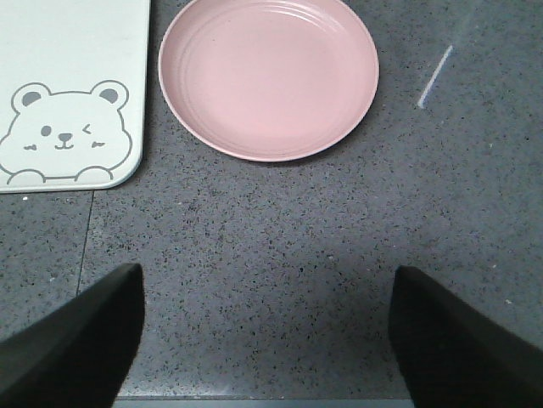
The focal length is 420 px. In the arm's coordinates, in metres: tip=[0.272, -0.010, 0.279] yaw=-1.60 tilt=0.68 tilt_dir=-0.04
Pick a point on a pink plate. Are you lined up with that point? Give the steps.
Pink plate: at (268, 80)
Where the gripper would land, going straight down: (263, 314)
Gap right in the image ≈ 0.001 m
Gap up in the image ≈ 0.213 m
Image right, in the arm's axes = (cos(yaw), sin(yaw)) = (cos(-1.60), sin(-1.60)) = (-0.029, -1.000)
Image up, in the arm's axes = (-sin(yaw), cos(yaw)) = (1.000, -0.029)
Move = gap right × image right + gap up × image up = 0.001 × (-0.029, -1.000) + 0.213 × (1.000, -0.029) = (0.213, -0.007) m
Target = tip + move = (0.272, -0.010) + (0.213, -0.007) = (0.485, -0.017) m
Length of the move = √(0.213² + (-0.007)²) = 0.213 m
Lined up (within 0.02 m)? 0.213 ≥ 0.02, so no
